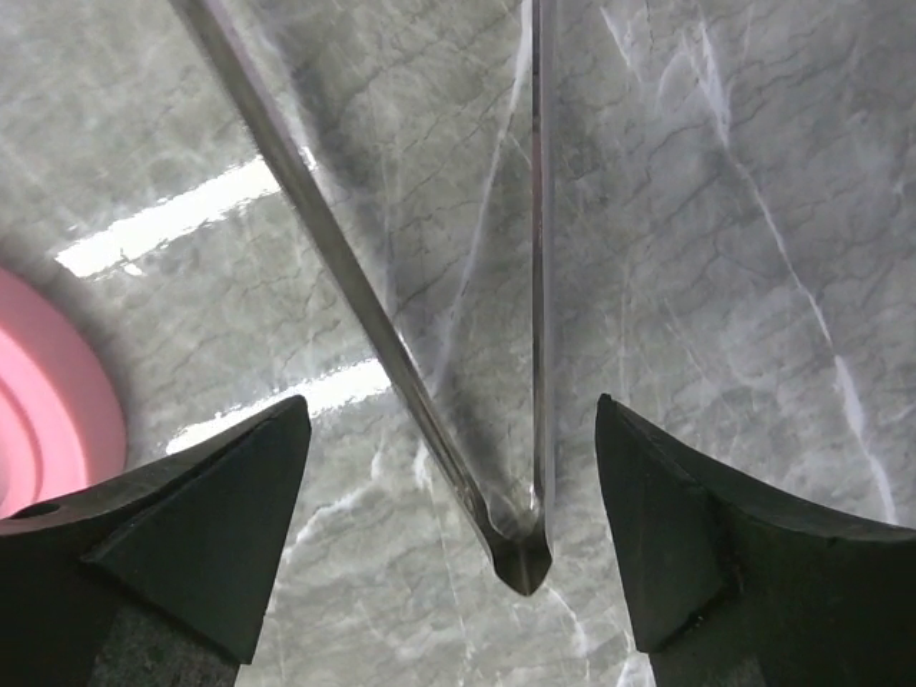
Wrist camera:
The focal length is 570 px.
The left-right offset of the pink lid at x=62, y=421 with respect to the end effector is 116 mm left.
Projected onto the approach axis, the distance from the fingertips to the pink lid at x=62, y=421 comes to 5 mm.
